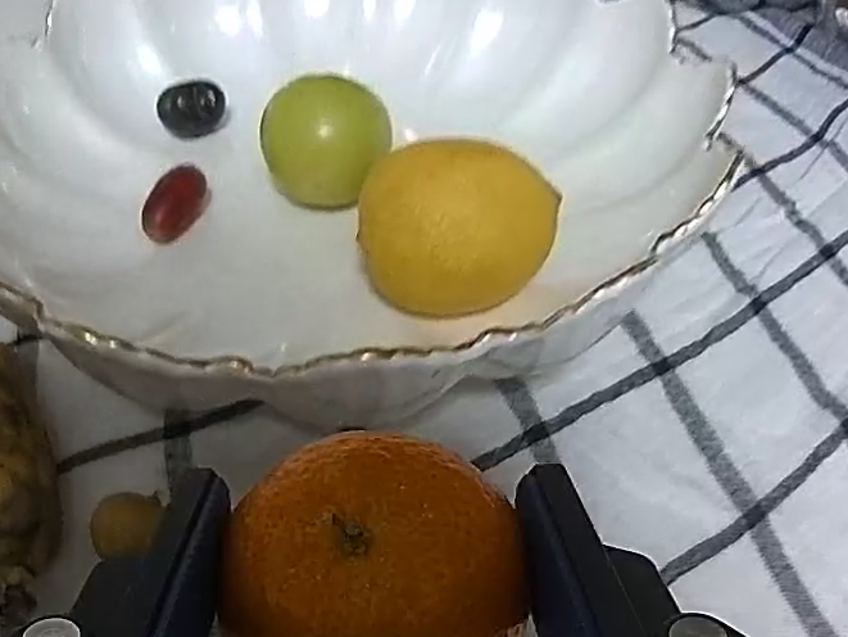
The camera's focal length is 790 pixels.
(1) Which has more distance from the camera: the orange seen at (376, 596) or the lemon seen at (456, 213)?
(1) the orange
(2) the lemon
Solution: (2)
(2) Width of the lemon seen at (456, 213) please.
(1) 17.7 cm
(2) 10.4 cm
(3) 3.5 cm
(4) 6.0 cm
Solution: (4)
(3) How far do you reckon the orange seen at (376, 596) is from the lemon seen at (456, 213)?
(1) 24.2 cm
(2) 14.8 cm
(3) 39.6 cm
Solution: (2)
